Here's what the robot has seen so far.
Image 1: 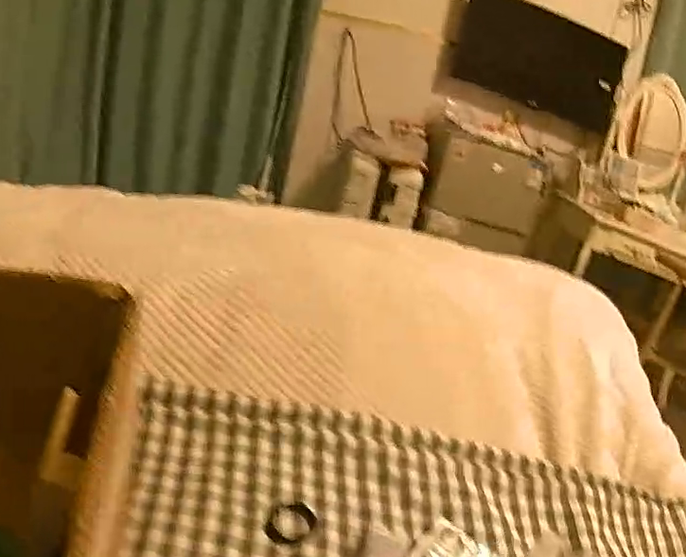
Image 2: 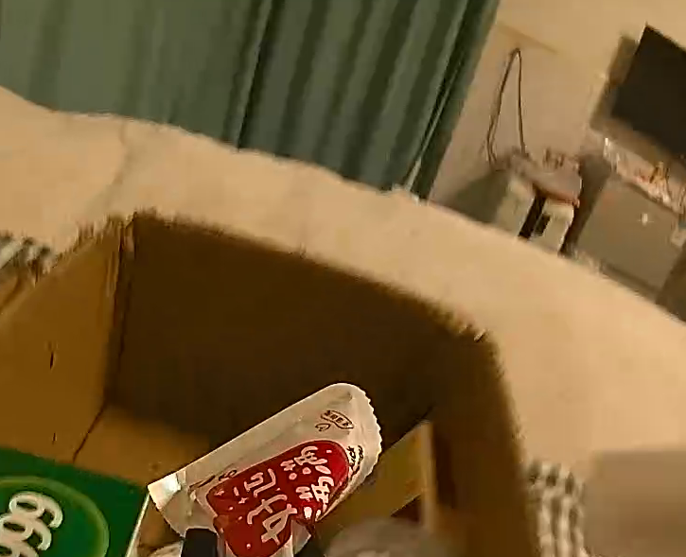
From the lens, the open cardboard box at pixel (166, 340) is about 0.336 metres away.
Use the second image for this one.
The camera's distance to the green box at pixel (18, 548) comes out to 0.148 metres.
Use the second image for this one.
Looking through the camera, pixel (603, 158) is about 2.041 metres away.
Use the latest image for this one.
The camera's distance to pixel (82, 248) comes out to 0.262 metres.
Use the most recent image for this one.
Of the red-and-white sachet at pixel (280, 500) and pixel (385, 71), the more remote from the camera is pixel (385, 71).
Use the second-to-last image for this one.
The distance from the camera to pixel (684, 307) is 2.244 metres.
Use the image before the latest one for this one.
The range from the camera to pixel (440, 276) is 0.721 metres.
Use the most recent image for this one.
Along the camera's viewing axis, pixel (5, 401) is 0.209 metres out.
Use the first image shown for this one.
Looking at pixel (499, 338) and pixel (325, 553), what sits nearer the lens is pixel (325, 553).
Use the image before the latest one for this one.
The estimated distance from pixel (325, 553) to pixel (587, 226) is 2.007 metres.
